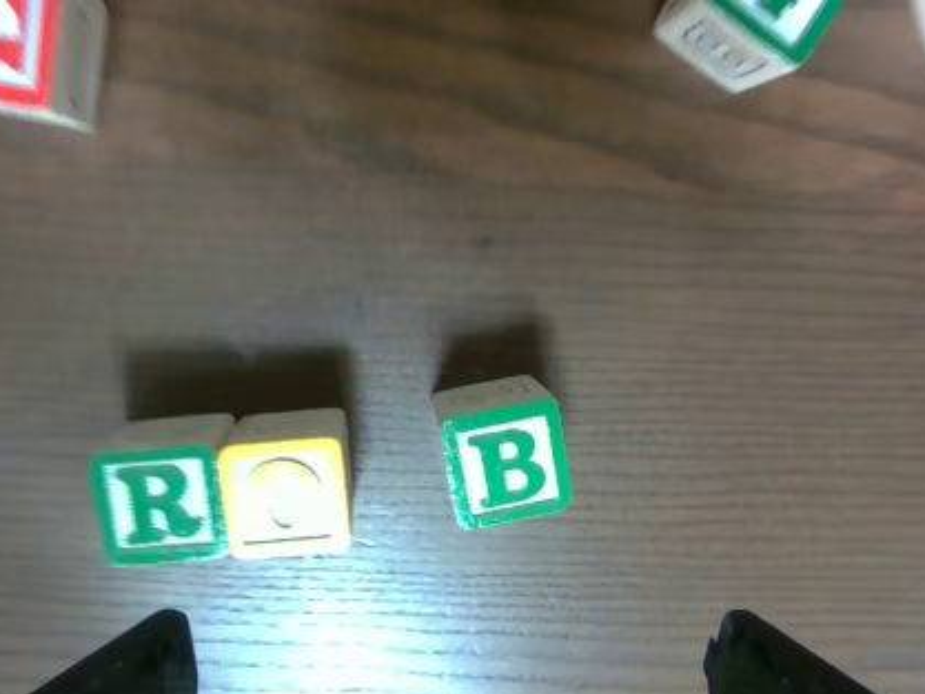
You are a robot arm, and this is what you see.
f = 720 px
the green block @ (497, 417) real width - 3.0 cm.
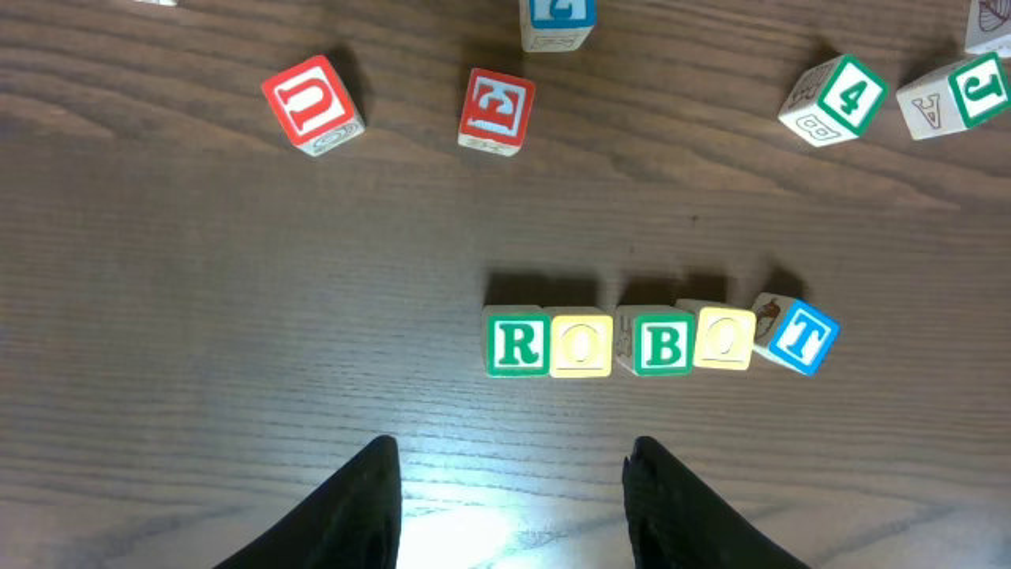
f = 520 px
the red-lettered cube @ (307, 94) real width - 3.1 cm.
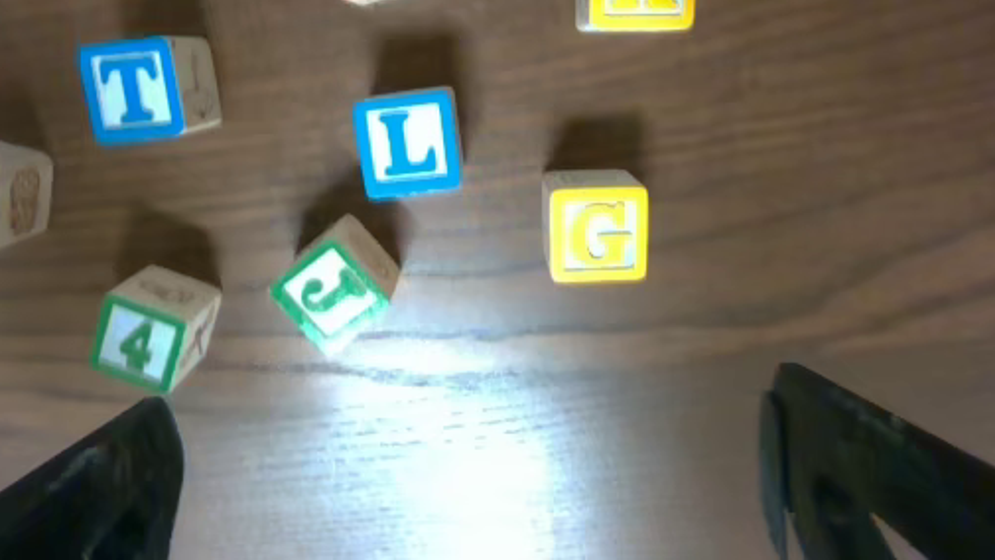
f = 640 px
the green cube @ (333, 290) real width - 3.9 cm.
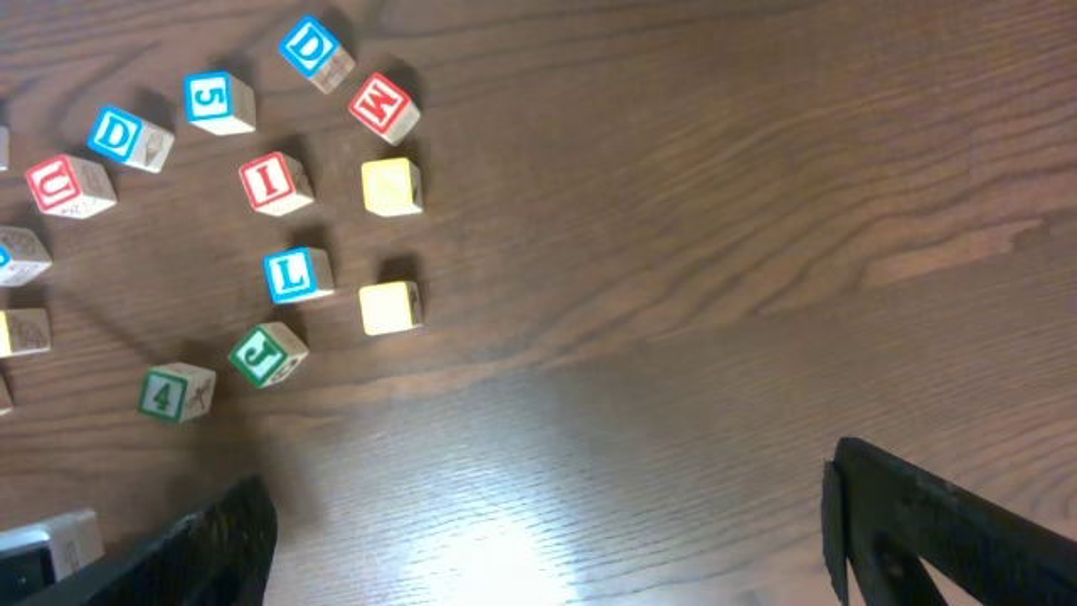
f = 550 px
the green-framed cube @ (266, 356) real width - 3.8 cm.
